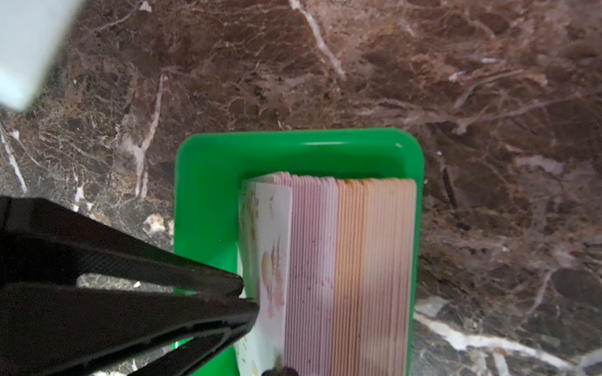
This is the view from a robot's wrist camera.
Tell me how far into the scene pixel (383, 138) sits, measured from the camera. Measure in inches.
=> Around 3.9 inches
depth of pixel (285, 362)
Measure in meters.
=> Around 0.101 meters
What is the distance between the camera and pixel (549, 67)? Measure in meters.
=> Around 0.125 meters
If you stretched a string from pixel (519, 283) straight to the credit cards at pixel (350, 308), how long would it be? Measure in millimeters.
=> Around 76 millimeters
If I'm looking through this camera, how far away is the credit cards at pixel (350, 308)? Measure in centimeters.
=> Around 9.7 centimeters
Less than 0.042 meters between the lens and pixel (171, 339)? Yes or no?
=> No
